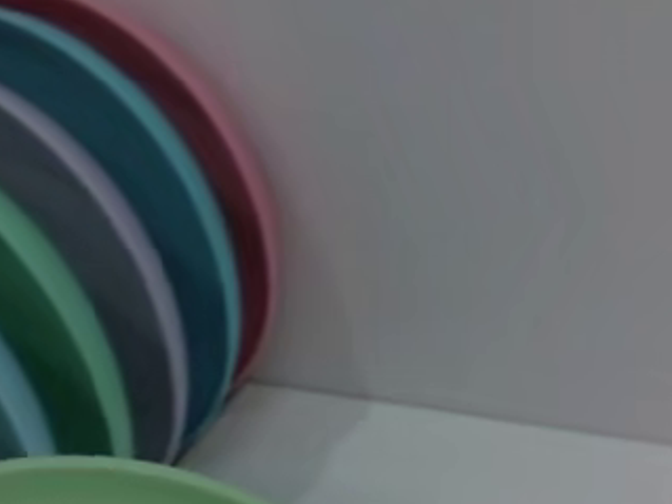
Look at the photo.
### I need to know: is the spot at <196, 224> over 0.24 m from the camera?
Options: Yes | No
Yes

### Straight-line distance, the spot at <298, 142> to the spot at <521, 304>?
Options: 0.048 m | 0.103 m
0.103 m

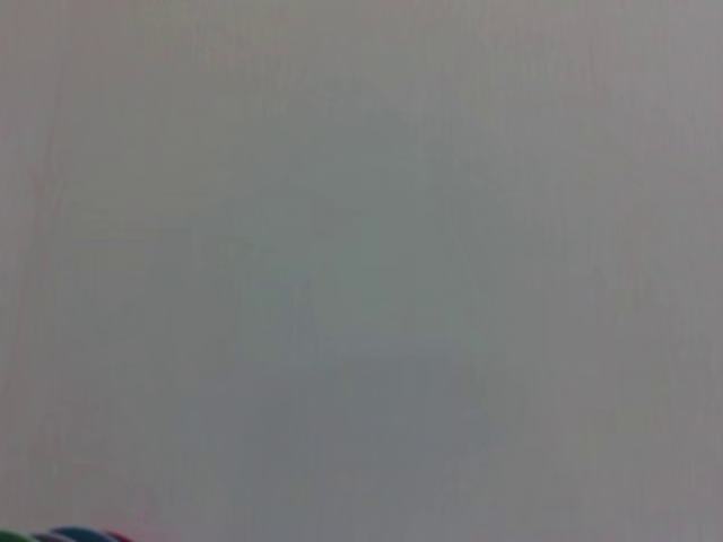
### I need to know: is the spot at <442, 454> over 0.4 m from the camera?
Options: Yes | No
Yes

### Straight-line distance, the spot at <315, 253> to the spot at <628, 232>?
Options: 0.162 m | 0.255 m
0.255 m

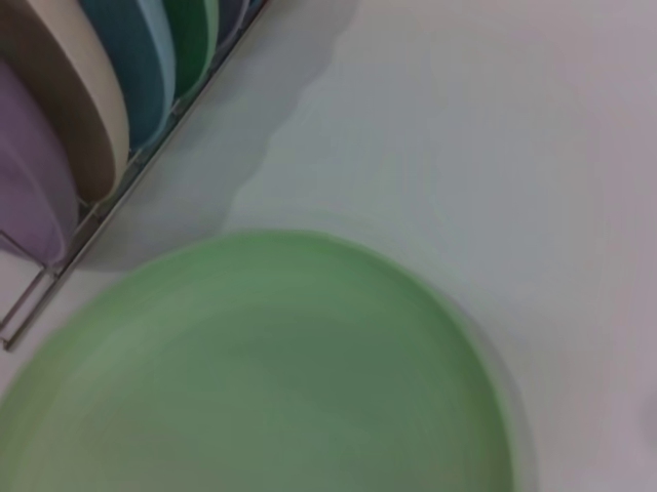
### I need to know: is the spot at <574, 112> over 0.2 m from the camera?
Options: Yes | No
Yes

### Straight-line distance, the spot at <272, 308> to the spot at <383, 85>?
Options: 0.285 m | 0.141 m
0.141 m

